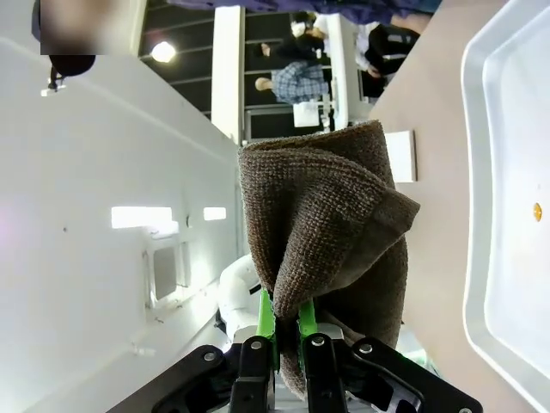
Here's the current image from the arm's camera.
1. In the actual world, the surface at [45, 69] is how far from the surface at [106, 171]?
38.2 inches
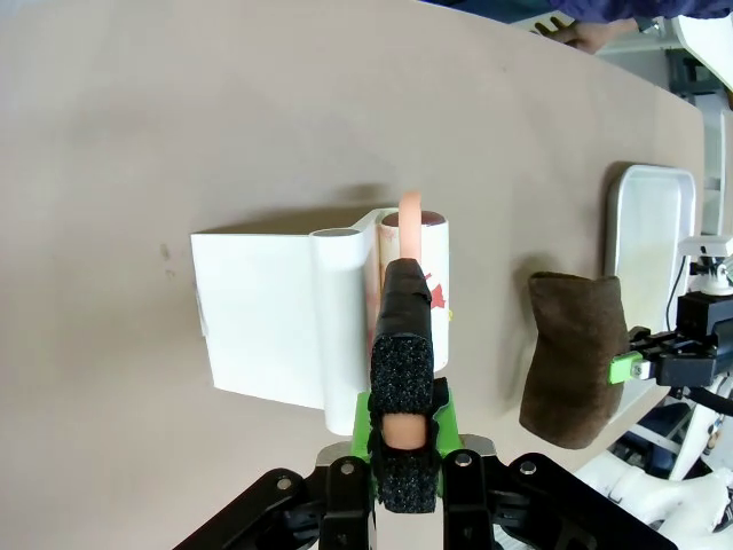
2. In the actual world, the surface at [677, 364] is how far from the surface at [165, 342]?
16.1 inches
